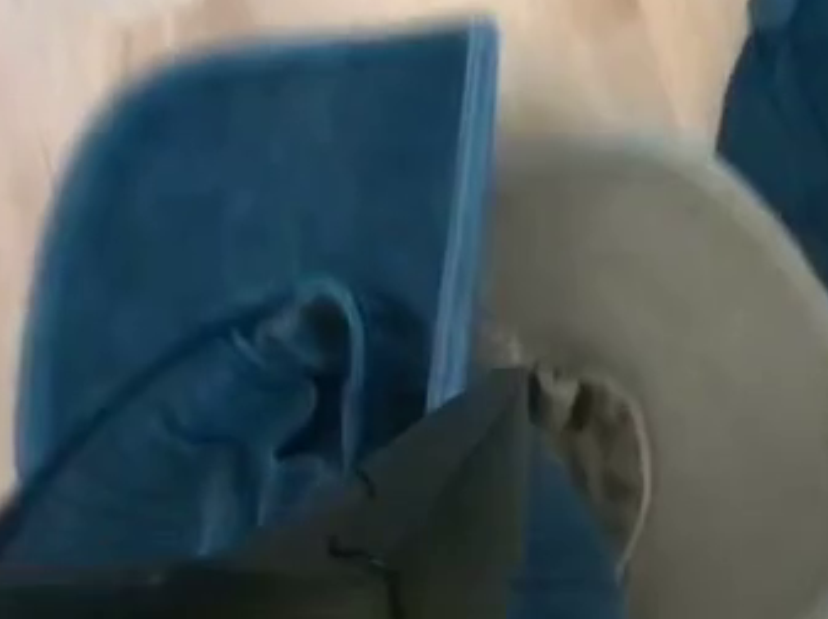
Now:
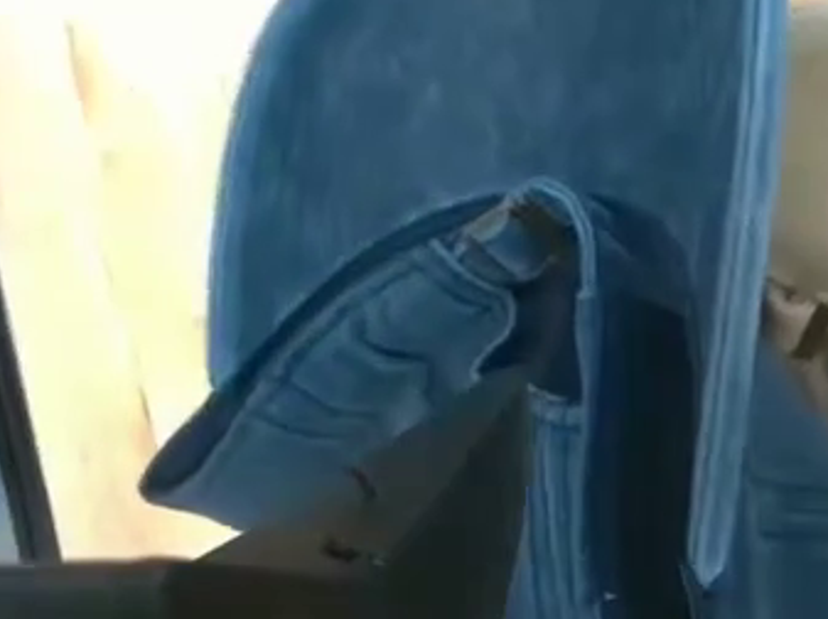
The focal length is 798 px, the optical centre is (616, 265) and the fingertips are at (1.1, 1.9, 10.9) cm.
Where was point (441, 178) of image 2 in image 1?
[244, 277]
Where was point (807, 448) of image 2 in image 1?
[566, 515]
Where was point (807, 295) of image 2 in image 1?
[571, 375]
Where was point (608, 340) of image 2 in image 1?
[371, 423]
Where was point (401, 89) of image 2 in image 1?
[210, 199]
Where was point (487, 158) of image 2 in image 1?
[289, 260]
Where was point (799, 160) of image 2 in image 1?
[563, 261]
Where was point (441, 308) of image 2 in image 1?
[244, 395]
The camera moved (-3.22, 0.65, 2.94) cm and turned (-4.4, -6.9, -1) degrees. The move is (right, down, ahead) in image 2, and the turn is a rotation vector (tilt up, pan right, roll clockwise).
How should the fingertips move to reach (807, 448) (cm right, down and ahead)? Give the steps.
Same point in image 1: (566, 515)
Lens distortion: small
Without the rotation = (566, 515) rotated by (4.4, 6.9, 1) degrees = (659, 449)
Disparity in x = 659 - 807 = -148 px
Pixels from centre = 659 - 616 = 43 px
Depth = (focal length · move right - pixels from centre · move ahead) / disparity = (798 · (-3.22) - 43 · 2.94) / (-148) = (-2569.56 - 126.42) / (-148) = -2695.98 / (-148) = 18.2 cm
Right of the camera = (x - centre x) · depth / focal length = (807 - 616) · 18.2 / 798 = 4.4 cm
Down from the camera = (y - centre y) · depth / focal length = (448 - 265) · 18.2 / 798 = 4.2 cm
From the fingertips = (right, down, depth) - fingertips = (4.4, 4.2, 18.2) - (1.1, 1.9, 10.9) = (3.3, 2.3, 7.3) cm
Between the fingers? no
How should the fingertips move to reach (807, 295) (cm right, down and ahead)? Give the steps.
Same point in image 1: (571, 375)
Lens distortion: small
Without the rotation = (571, 375) rotated by (4.4, 6.9, 1) degrees = (666, 313)
Disparity in x = 666 - 807 = -141 px
Pixels from centre = 666 - 616 = 50 px
Depth = (focal length · move right - pixels from centre · move ahead) / disparity = (798 · (-3.22) - 50 · 2.94) / (-141) = (-2569.56 - 147) / (-141) = -2716.56 / (-141) = 19.3 cm
Right of the camera = (x - centre x) · depth / focal length = (807 - 616) · 19.3 / 798 = 4.6 cm
Down from the camera = (y - centre y) · depth / focal length = (295 - 265) · 19.3 / 798 = 0.7 cm
From the fingertips = (right, down, depth) - fingertips = (4.6, 0.7, 19.3) - (1.1, 1.9, 10.9) = (3.5, -1.2, 8.4) cm
Between the fingers? no
